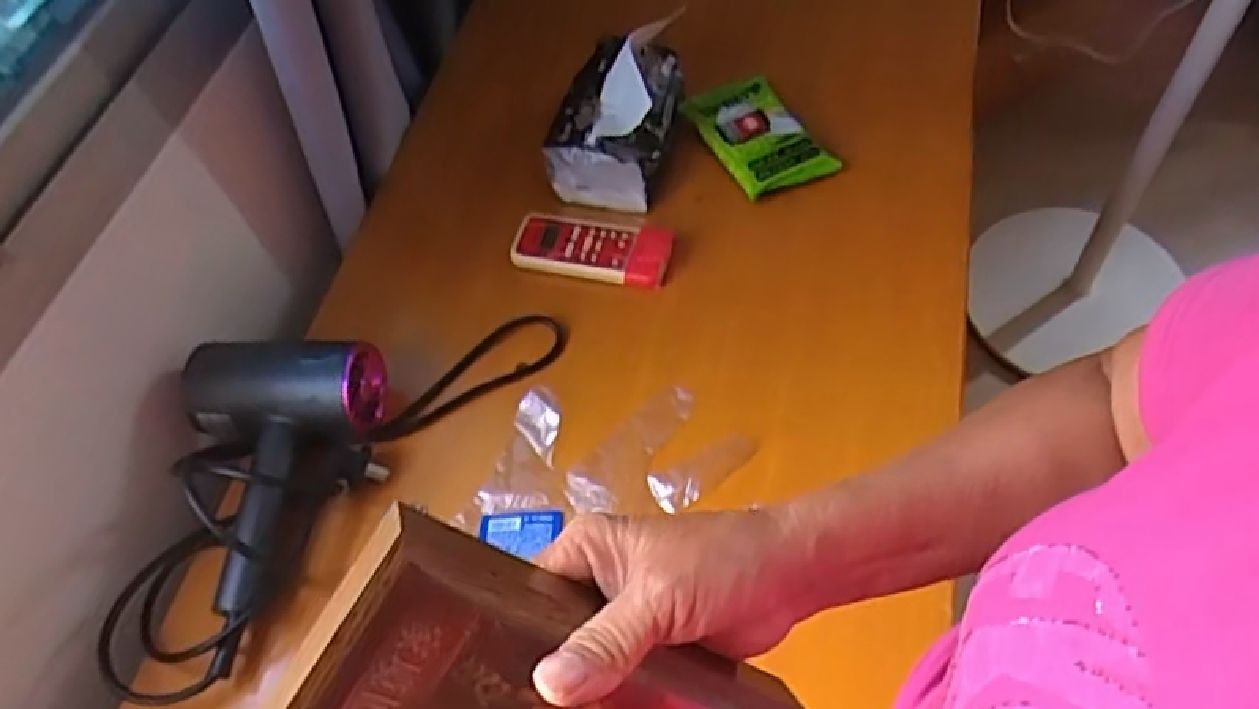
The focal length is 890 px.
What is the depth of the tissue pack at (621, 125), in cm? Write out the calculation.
Edges: (677, 10), (623, 212)
Actual size ~ 18.5 cm
Apparent size = sqrt((677 - 623)**2 + (212 - 10)**2) = 209 px
Depth = focal length * actual size / apparent size = 890 * 18.5 / 209 = 78.8 cm
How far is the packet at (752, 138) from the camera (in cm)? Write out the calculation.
Edges: (682, 103), (841, 169)
Actual size ~ 15.9 cm
Apparent size = sqrt((841 - 682)**2 + (169 - 103)**2) = 172 px
Depth = focal length * actual size / apparent size = 890 * 15.9 / 172 = 82.3 cm
